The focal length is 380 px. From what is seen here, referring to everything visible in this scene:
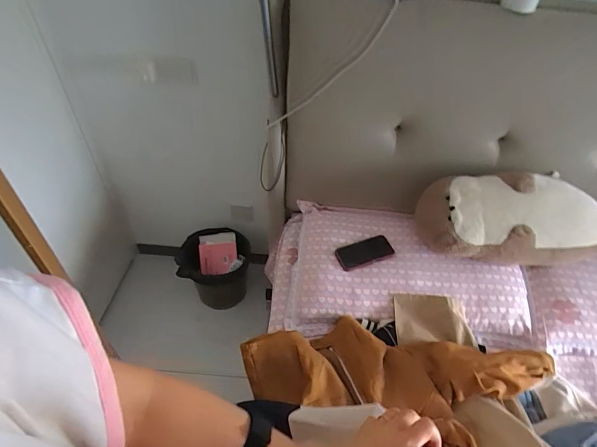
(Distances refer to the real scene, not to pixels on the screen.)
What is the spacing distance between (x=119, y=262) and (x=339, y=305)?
1.042 metres

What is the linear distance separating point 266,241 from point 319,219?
1.506 feet

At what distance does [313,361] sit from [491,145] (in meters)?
0.744

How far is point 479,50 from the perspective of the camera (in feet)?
3.044

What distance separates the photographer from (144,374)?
0.336 m

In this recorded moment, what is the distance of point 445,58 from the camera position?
36.90 inches

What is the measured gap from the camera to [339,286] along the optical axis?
1.012 m

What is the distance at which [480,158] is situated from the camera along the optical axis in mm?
1041

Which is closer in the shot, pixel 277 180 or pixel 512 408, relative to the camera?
pixel 512 408

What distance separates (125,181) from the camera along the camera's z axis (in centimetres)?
149.8

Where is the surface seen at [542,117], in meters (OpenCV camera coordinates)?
(0.628, -0.274, 0.943)

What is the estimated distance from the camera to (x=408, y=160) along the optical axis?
3.583ft

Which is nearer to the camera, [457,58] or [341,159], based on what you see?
[457,58]

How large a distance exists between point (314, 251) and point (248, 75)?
0.505 metres

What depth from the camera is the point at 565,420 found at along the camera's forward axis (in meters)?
0.819

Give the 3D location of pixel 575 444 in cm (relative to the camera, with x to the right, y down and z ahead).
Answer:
(55.0, 43.8, 72.2)

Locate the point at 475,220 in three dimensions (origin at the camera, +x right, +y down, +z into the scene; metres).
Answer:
(0.461, -0.008, 0.961)

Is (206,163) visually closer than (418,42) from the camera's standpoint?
No

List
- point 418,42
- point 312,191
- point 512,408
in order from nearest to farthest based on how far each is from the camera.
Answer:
point 512,408, point 418,42, point 312,191

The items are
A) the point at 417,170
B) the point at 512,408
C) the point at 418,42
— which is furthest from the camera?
the point at 417,170

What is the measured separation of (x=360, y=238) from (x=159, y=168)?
2.662 feet

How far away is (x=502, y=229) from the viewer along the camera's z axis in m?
0.964

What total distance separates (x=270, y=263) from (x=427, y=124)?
30.19 inches
